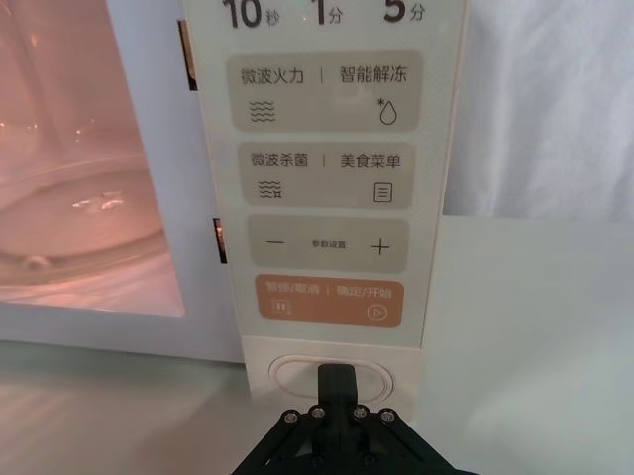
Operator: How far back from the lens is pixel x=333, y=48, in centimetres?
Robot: 11.0 cm
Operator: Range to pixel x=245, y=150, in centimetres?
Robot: 13.0 cm
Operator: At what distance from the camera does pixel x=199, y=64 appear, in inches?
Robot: 4.6 in
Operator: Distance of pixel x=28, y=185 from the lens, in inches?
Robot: 14.8 in
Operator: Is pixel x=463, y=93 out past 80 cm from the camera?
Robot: No
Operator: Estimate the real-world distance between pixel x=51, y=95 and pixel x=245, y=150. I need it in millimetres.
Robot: 425 mm
